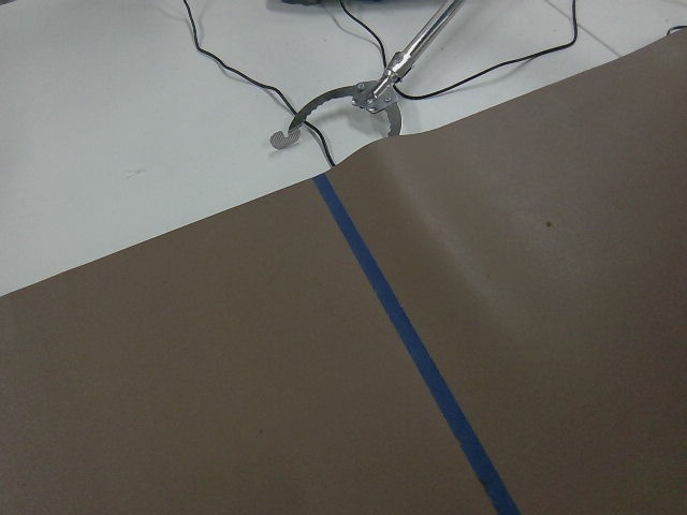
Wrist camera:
[INFO] closer to viewer point (554, 473) vs point (163, 306): point (554, 473)
[INFO] depth separation point (536, 498) to point (132, 363) (inches): 2.5
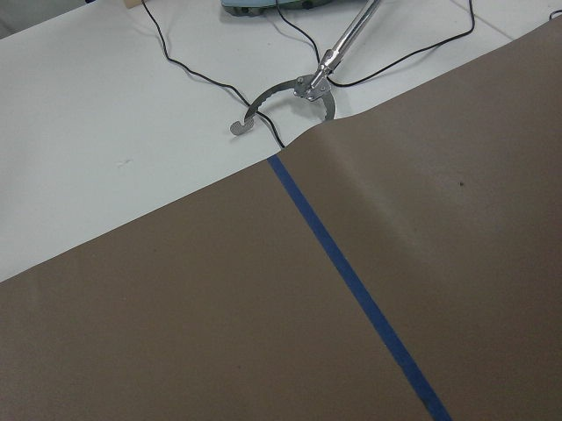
[INFO] closer to viewer point (40, 191) vs point (133, 353): point (133, 353)
[INFO] depth separation point (365, 322) to point (494, 17) (inches): 12.9
